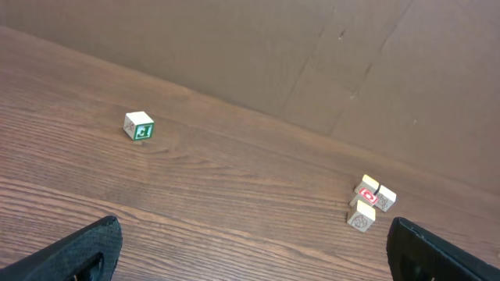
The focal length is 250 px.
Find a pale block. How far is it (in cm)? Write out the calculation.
Pixel: (362, 213)
Edges: (354, 227), (369, 205)
Size in the image = √((369 − 354)² + (227 − 205)²) = 27 px
Real size ≈ 4.1 cm
Distance from the camera = focal length × real size ÷ size in the image = 250 × 4.1 ÷ 27 = 38.0 cm
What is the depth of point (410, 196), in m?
0.55
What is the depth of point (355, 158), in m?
0.61
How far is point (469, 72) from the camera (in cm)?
59.1
